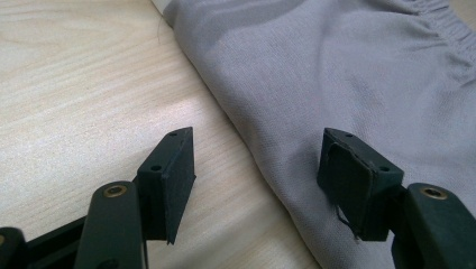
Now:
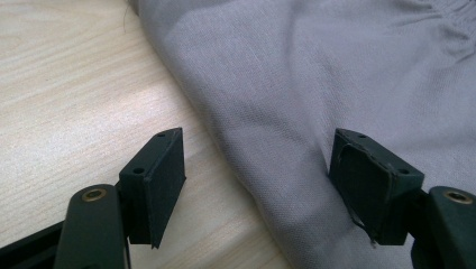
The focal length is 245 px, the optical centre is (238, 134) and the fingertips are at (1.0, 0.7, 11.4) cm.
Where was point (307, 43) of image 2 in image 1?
[335, 63]
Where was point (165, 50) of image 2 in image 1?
[206, 65]
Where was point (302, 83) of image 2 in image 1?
[334, 100]
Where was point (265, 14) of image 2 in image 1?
[300, 35]
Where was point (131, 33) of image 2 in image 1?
[166, 44]
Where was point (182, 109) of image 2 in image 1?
[218, 121]
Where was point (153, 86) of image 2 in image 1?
[189, 98]
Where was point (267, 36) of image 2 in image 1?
[303, 56]
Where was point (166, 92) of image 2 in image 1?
[202, 104]
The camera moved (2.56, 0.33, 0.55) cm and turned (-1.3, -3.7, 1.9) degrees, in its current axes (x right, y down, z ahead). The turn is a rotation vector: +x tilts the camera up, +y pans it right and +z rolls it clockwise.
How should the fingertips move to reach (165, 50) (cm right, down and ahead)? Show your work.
Match in image 1: (206, 65)
Lens distortion: small
With the camera's turn undone = (206, 65) rotated by (1.3, 3.7, -1.9) degrees = (219, 60)
Disparity in x = 219 - 165 = 54 px
Pixels from centre = 219 - 238 = -19 px
Depth = (focal length × move right - pixels from centre × move ahead) / disparity = (245 × 2.56 - (-19) × 0.55) / 54 = (627.2 - (-10.45)) / 54 = 637.65 / 54 = 11.8 cm
Right of the camera = (x - centre x) × depth / focal length = (165 - 238) × 11.8 / 245 = -3.5 cm
Down from the camera = (y - centre y) × depth / focal length = (50 - 134) × 11.8 / 245 = -4.0 cm
From the fingertips = (right, down, depth) - fingertips = (-3.5, -4.0, 11.8) - (1.0, 0.7, 11.4) = (-4.5, -4.7, 0.4) cm
Between the fingers? no
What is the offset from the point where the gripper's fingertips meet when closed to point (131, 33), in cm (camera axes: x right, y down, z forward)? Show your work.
Match in image 1: (166, 44)
Lens distortion: small
With the camera's turn undone = (166, 44) rotated by (1.3, 3.7, -1.9) degrees = (179, 41)
Disparity in x = 179 - 131 = 48 px
Pixels from centre = 179 - 238 = -59 px
Depth = (focal length × move right - pixels from centre × move ahead) / disparity = (245 × 2.56 - (-59) × 0.55) / 48 = (627.2 - (-32.45)) / 48 = 659.65 / 48 = 13.7 cm
Right of the camera = (x - centre x) × depth / focal length = (131 - 238) × 13.7 / 245 = -6.0 cm
Down from the camera = (y - centre y) × depth / focal length = (33 - 134) × 13.7 / 245 = -5.6 cm
From the fingertips = (right, down, depth) - fingertips = (-6.0, -5.6, 13.7) - (1.0, 0.7, 11.4) = (-7.0, -6.3, 2.3) cm
Between the fingers? no
